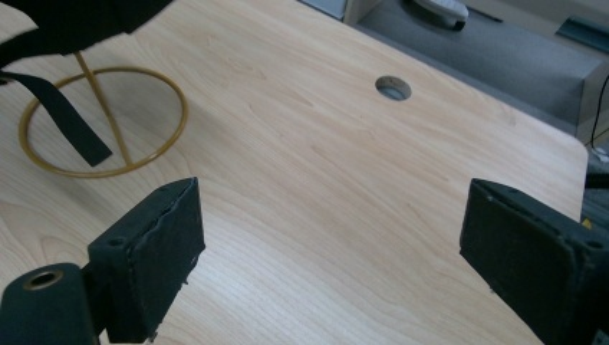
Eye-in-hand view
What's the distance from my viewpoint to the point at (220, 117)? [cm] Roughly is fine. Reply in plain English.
In this image, the depth of the point at (220, 117) is roughly 35 cm.
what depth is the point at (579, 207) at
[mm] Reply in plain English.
The point at (579, 207) is at a depth of 342 mm.
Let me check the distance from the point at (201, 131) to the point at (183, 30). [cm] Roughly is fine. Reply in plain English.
The direct distance between the point at (201, 131) and the point at (183, 30) works out to 19 cm.
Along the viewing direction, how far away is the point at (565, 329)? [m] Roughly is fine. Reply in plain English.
The point at (565, 329) sits 0.06 m from the camera.
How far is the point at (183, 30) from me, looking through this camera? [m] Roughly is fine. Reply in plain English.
In this image, the depth of the point at (183, 30) is roughly 0.43 m.
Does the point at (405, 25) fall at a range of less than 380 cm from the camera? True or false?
True.
